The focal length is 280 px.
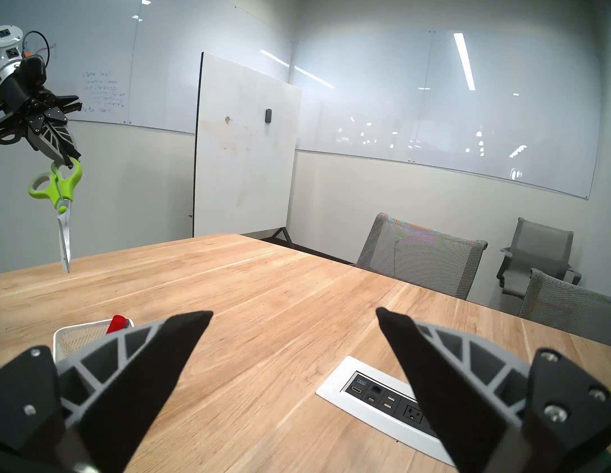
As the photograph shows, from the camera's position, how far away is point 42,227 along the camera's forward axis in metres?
1.469

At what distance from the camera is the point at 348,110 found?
2705 mm

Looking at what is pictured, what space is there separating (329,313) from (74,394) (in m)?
0.614

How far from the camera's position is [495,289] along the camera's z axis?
216.6 centimetres

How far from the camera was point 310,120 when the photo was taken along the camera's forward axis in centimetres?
295.9

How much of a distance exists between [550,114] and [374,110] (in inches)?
58.33

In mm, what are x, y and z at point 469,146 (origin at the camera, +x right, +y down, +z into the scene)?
(1362, -749, 2158)

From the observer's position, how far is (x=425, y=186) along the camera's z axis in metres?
2.405

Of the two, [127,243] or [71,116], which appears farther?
[127,243]

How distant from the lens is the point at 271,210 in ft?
9.501

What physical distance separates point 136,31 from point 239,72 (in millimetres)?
828

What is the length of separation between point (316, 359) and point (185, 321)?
1.419 ft

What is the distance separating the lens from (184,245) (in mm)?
948

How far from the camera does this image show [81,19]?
4.173 feet

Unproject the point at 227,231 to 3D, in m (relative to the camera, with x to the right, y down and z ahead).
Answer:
(-0.716, -0.053, 2.468)

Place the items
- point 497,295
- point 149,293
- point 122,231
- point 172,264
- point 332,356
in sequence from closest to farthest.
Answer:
point 332,356
point 149,293
point 172,264
point 122,231
point 497,295

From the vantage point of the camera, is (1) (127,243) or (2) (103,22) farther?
(1) (127,243)

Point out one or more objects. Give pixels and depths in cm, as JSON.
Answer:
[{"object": "scissors", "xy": [61, 189], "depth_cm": 28.1}]
